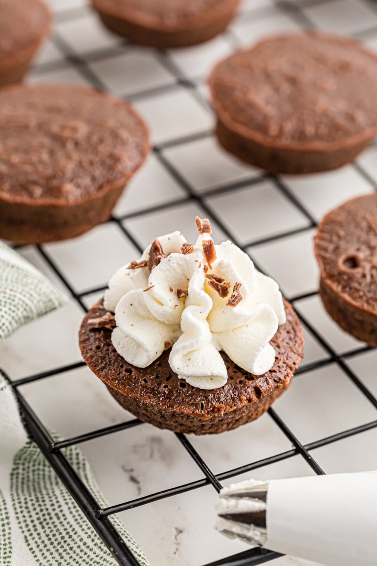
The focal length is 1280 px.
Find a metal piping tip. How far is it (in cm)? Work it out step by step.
Position in the image: (247, 493)
Edges: (218, 495), (266, 492)
Size in pixels = √((266 - 218)² + (495 - 492)²) = 48 px
Real size ≈ 1.5 cm
Depth = focal length · real size / size in pixels = 1280 · 1.5 / 48 = 40.0 cm
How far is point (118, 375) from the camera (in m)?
0.432
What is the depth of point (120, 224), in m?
0.546
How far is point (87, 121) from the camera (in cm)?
54.8
